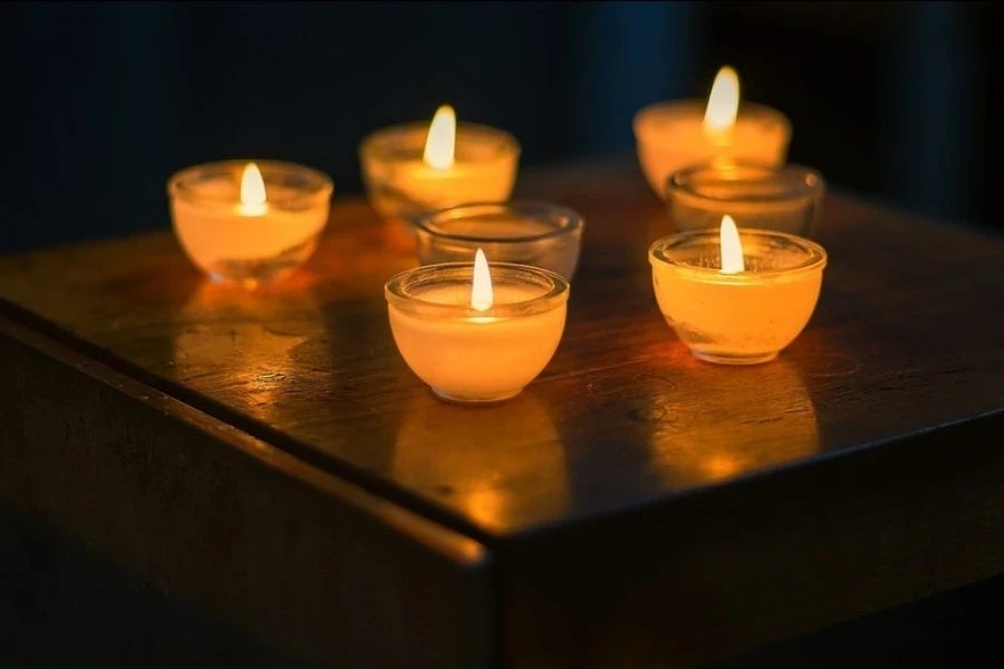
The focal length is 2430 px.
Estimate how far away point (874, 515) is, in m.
0.753
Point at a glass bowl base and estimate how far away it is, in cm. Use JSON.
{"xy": [473, 399], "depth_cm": 78.3}
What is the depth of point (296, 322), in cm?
86.1
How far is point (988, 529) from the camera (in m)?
0.780
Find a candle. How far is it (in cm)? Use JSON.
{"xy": [478, 325], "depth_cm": 76.6}
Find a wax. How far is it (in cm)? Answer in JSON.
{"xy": [247, 221], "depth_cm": 88.4}
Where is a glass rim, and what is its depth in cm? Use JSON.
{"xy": [466, 275], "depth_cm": 81.8}
